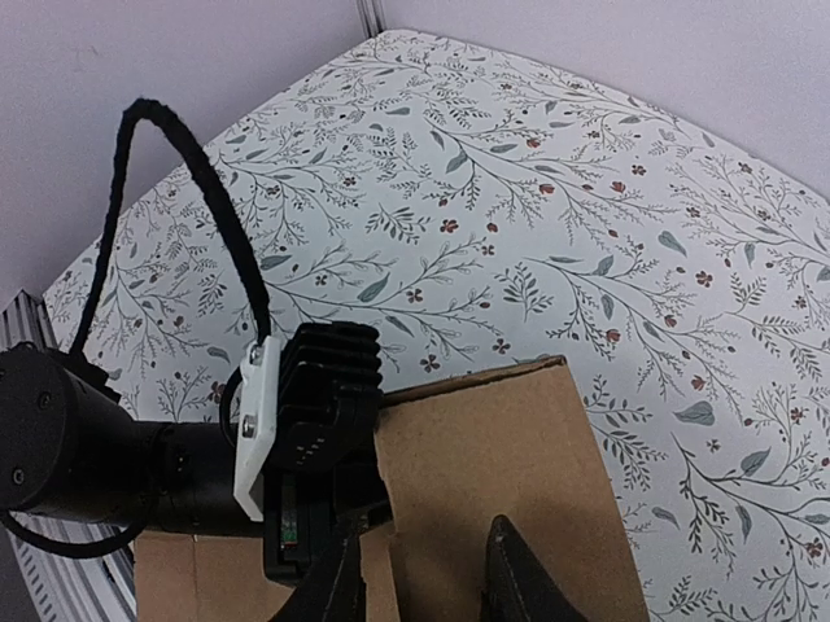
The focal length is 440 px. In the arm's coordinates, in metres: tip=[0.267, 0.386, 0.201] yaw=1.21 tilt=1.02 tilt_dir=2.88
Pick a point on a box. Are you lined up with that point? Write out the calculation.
Box: at (476, 447)
Going straight down, the gripper lands at: (426, 537)
Gap right in the image ≈ 0.014 m
Gap up in the image ≈ 0.023 m
Image right, in the arm's axes = (cos(yaw), sin(yaw)) = (cos(1.21), sin(1.21)) = (0.353, 0.936)
Image up, in the arm's axes = (-sin(yaw), cos(yaw)) = (-0.936, 0.353)
Move = gap right · image right + gap up · image up = 0.014 · (0.353, 0.936) + 0.023 · (-0.936, 0.353) = (-0.017, 0.021) m
Goal = tip + move = (0.267, 0.386) + (-0.017, 0.021) = (0.250, 0.407) m
Distance to move = √((-0.017)² + 0.021²) = 0.027 m
Lined up (within 0.02 m)? 0.027 ≥ 0.02, so no
